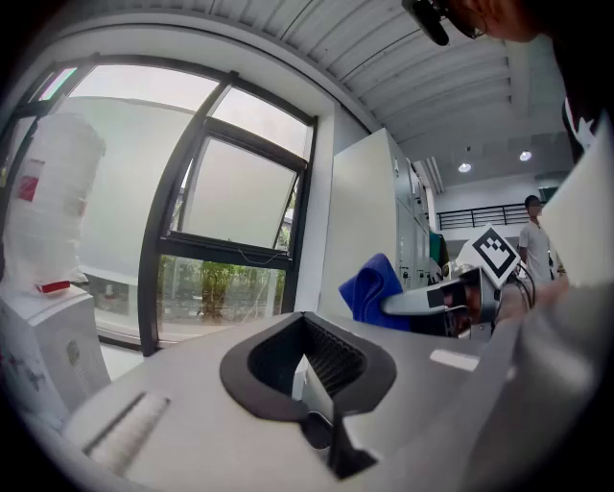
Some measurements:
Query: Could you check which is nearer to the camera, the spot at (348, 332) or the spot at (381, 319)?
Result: the spot at (348, 332)
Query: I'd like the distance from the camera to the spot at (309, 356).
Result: 3.7 inches
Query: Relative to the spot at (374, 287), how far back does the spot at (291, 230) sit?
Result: 35.7 inches
